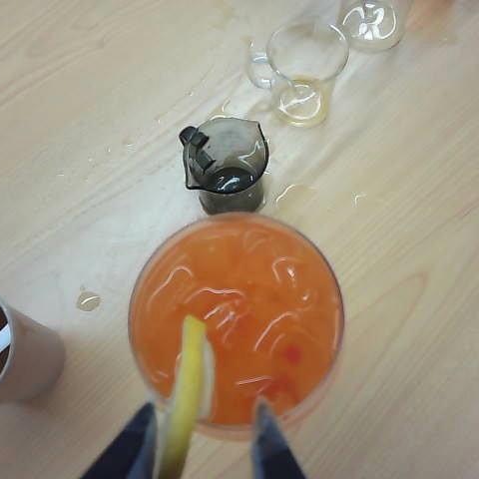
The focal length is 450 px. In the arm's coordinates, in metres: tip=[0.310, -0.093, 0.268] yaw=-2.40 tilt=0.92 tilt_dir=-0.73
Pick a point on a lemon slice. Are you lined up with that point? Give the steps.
Lemon slice: pixel (190, 404)
Going straight down, the gripper lands at: (232, 426)
Gap right in the image ≈ -0.005 m
Gap up in the image ≈ 0.003 m
Image right, in the arm's axes = (cos(yaw), sin(yaw)) = (cos(-2.40), sin(-2.40)) = (-0.737, -0.675)
Image up, in the arm's axes = (-sin(yaw), cos(yaw)) = (0.675, -0.737)
Move = gap right * image right + gap up * image up = -0.005 * (-0.737, -0.675) + 0.003 * (0.675, -0.737) = (0.006, 0.001) m
Target = tip + move = (0.310, -0.093) + (0.006, 0.001) = (0.316, -0.092) m
Distance to move = sqrt(0.006^2 + 0.001^2) = 0.006 m
Lined up (within 0.02 m)? 0.006 < 0.02, so yes
